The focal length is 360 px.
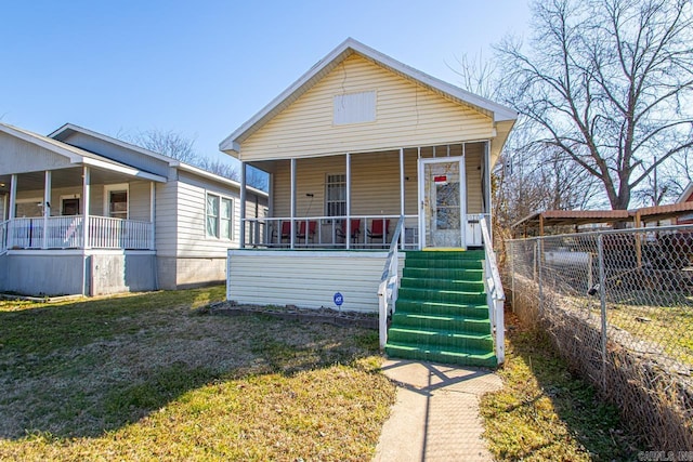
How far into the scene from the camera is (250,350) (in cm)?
526

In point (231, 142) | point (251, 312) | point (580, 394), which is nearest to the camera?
point (580, 394)

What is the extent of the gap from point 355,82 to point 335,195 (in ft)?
11.3

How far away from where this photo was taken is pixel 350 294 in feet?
24.8

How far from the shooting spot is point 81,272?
10.1 meters

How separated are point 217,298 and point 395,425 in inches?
310

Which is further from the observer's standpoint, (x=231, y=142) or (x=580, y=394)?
(x=231, y=142)

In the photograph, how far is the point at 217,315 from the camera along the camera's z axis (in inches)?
301

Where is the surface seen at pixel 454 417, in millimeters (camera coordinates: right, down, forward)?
(1003, 1735, 3312)

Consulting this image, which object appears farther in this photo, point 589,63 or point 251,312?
point 589,63

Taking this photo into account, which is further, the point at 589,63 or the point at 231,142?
the point at 589,63

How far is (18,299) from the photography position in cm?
965

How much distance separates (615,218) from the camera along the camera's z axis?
509 inches

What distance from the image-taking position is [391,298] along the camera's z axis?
628 cm

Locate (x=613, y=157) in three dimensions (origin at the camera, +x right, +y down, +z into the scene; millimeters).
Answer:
(15924, -4393, 21219)

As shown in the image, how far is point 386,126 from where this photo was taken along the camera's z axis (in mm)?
8234

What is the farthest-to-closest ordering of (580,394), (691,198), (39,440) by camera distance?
(691,198), (580,394), (39,440)

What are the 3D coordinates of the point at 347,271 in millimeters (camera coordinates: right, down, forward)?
(12, 859, 7629)

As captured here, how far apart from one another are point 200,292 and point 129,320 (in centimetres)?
404

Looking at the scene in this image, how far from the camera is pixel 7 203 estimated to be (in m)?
14.2

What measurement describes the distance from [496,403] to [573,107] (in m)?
24.1

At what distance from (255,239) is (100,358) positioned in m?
5.11

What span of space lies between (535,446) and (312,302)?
5552mm
